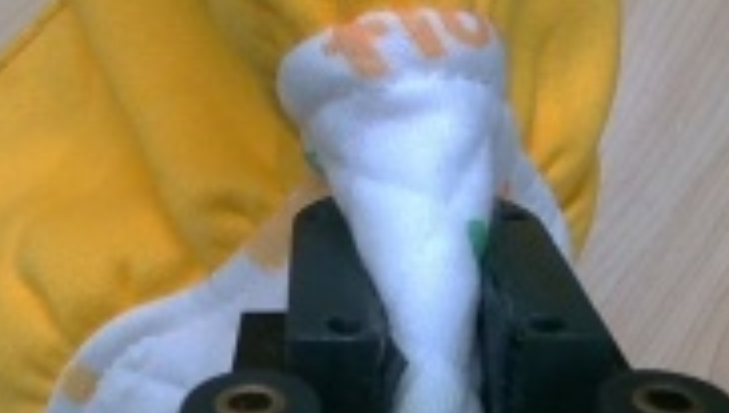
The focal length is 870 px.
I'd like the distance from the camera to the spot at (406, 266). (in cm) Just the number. 9.0
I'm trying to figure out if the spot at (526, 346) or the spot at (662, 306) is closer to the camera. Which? spot at (526, 346)
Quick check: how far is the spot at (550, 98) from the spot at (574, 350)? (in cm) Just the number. 7.6
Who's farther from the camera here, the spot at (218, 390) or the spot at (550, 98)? spot at (550, 98)
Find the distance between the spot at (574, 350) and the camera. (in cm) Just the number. 7.9
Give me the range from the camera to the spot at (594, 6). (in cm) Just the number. 14.6
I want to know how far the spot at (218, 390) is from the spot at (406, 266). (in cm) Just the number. 2.5
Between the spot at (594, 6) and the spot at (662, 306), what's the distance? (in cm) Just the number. 17.1
